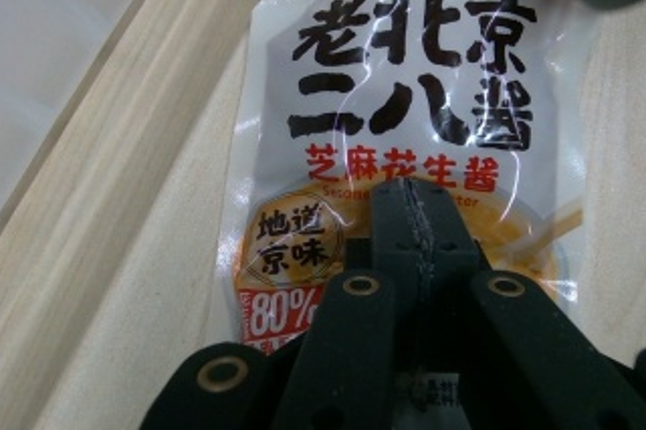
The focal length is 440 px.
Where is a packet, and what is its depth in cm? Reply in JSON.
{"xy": [412, 71], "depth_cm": 9.8}
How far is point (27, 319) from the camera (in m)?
0.104
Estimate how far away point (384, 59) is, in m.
0.099
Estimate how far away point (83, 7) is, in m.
0.101
